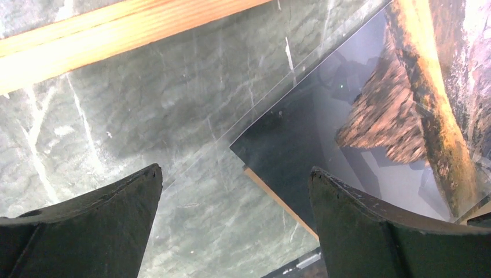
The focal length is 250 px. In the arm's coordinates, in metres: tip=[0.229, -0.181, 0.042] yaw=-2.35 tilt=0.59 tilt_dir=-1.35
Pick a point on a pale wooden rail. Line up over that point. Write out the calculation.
Pale wooden rail: at (41, 53)
Going straight down, the gripper lands at: (220, 147)
Gap right in the image ~ -0.091 m
Gap up in the image ~ 0.065 m
Image right, in the arm's axes = (cos(yaw), sin(yaw)) = (cos(-2.35), sin(-2.35)) = (-0.703, -0.711)
Image up, in the arm's axes = (-sin(yaw), cos(yaw)) = (0.711, -0.703)
Move = gap right * image right + gap up * image up = -0.091 * (-0.703, -0.711) + 0.065 * (0.711, -0.703) = (0.110, 0.019) m
Goal = tip + move = (0.229, -0.181) + (0.110, 0.019) = (0.339, -0.162) m
Distance to move = sqrt(0.110**2 + 0.019**2) = 0.112 m
Lined up before moving (within 0.02 m)? 0.112 >= 0.02, so no
